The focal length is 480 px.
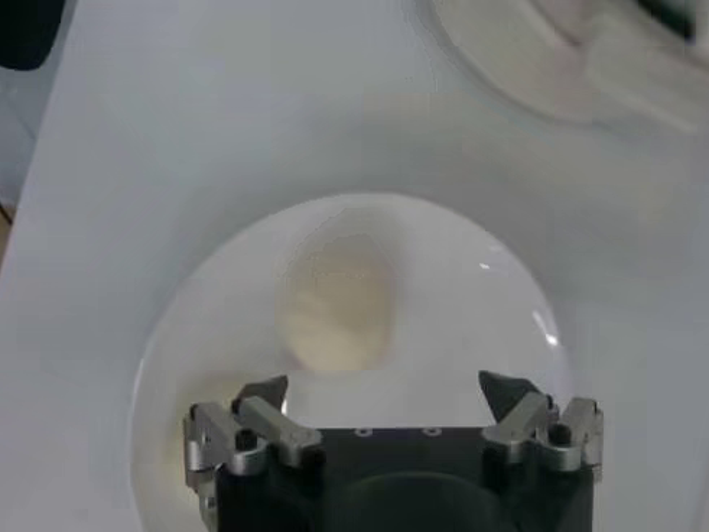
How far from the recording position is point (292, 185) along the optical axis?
334 millimetres

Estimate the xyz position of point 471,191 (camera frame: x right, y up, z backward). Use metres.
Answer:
(0.090, 0.057, -0.365)

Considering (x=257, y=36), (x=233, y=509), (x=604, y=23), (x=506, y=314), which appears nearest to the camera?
(x=233, y=509)

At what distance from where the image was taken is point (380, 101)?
0.348 m

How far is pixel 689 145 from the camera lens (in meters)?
0.412

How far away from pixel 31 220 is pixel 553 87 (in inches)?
14.55

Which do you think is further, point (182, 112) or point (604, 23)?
point (182, 112)

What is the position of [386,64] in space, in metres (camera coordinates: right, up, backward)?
(0.023, 0.146, -0.348)

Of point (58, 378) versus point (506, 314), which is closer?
point (58, 378)

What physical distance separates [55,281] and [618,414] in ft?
1.458

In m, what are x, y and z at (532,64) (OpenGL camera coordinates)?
(0.131, 0.149, -0.350)

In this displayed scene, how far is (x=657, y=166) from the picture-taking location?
40.5 centimetres

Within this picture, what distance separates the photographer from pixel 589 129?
0.389 m

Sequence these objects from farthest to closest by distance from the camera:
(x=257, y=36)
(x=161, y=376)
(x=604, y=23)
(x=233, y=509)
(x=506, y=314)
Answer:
(x=506, y=314)
(x=257, y=36)
(x=161, y=376)
(x=604, y=23)
(x=233, y=509)

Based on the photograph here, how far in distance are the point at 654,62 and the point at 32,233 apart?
0.364 meters

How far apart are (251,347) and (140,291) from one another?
81mm

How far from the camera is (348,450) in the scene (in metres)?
0.154

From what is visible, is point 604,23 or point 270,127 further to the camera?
point 270,127

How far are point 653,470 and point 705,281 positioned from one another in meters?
0.176

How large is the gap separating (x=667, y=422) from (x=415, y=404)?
24.5cm

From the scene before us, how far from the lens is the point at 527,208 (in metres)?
0.377

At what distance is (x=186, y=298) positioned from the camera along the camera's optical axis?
29.9 centimetres

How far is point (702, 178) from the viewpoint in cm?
41.6
